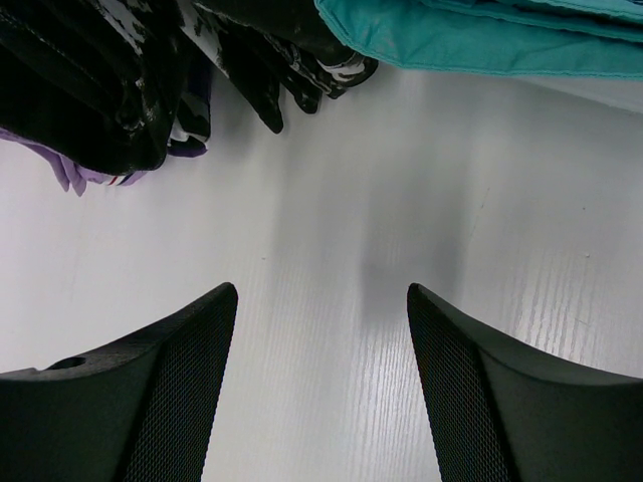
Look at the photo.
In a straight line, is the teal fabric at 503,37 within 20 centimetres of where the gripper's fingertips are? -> Yes.
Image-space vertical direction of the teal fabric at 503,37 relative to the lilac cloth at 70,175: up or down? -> Up.
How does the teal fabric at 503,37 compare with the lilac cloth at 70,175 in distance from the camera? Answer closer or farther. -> Closer.
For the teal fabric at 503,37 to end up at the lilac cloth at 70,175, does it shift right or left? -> Left.
